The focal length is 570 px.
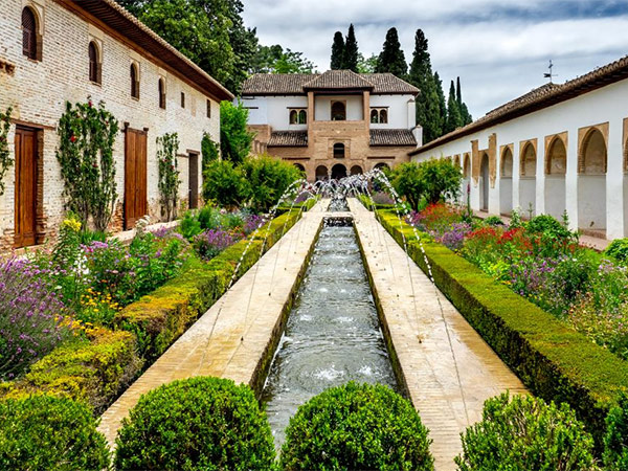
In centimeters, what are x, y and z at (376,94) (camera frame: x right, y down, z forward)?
(485, -1096, 4405)

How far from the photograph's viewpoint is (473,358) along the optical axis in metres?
5.30

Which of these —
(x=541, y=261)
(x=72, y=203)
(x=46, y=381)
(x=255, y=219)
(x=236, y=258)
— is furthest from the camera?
(x=255, y=219)

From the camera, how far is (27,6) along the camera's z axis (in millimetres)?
10219

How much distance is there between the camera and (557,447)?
7.83 ft

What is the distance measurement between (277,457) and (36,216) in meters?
8.84

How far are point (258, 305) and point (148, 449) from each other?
4802 mm

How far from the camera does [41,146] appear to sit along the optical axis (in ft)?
35.8

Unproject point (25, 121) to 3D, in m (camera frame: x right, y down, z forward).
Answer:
(-5.14, -2.03, 10.20)

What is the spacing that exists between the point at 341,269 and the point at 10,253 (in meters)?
6.13

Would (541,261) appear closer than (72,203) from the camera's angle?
Yes

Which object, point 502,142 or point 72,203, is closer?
point 72,203

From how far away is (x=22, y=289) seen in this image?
483 centimetres

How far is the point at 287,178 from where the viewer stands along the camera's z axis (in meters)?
20.5

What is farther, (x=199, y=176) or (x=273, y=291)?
(x=199, y=176)

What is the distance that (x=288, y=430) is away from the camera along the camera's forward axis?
2.69m

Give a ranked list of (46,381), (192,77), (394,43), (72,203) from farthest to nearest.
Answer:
1. (394,43)
2. (192,77)
3. (72,203)
4. (46,381)

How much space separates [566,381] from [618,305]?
7.76 ft

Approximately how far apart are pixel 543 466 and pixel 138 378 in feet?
11.5

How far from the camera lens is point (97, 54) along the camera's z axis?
1304cm

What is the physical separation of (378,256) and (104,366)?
8142 mm

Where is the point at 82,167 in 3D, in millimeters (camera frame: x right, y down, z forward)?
(-4943, -1440, 12178)

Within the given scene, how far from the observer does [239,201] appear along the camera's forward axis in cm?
1848
